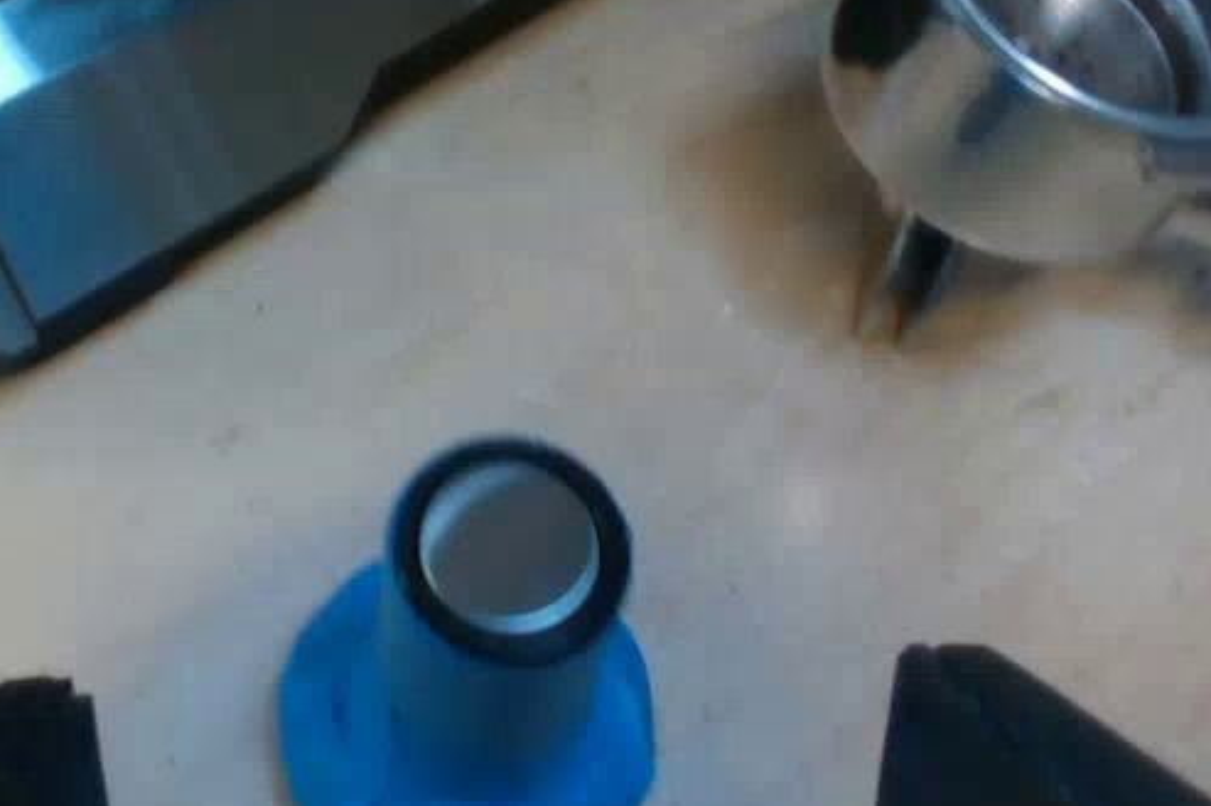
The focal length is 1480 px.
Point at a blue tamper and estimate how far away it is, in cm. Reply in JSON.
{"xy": [465, 704], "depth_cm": 15.2}
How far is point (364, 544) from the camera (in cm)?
22.1
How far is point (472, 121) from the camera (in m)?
0.260
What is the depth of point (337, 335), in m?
0.237
